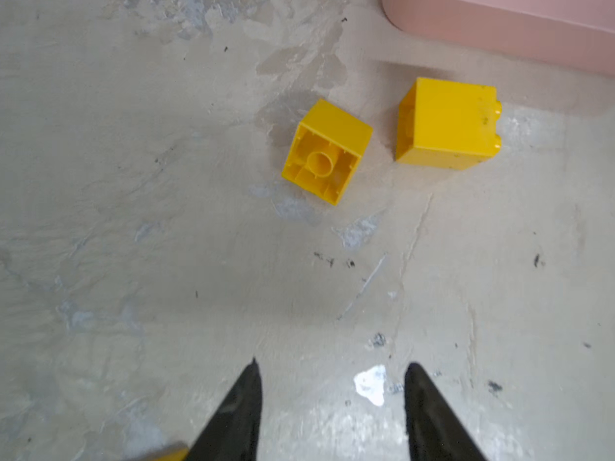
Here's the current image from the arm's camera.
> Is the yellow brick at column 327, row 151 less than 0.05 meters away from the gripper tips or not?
nope
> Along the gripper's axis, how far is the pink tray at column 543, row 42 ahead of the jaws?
Roughly 12.0 centimeters.
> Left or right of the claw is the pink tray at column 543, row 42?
right
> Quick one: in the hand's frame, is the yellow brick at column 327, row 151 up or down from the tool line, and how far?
Up: 3.3 centimeters.
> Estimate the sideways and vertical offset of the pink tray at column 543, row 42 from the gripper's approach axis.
Right: 11.1 centimeters and up: 7.4 centimeters.
